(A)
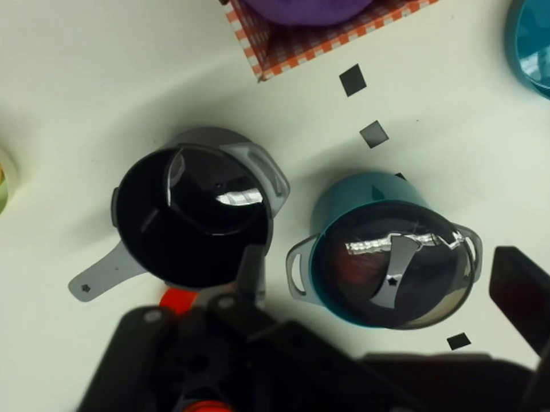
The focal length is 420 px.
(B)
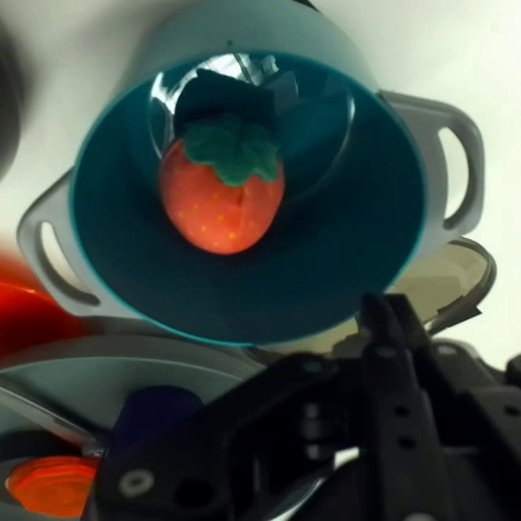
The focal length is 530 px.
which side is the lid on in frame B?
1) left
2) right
1) left
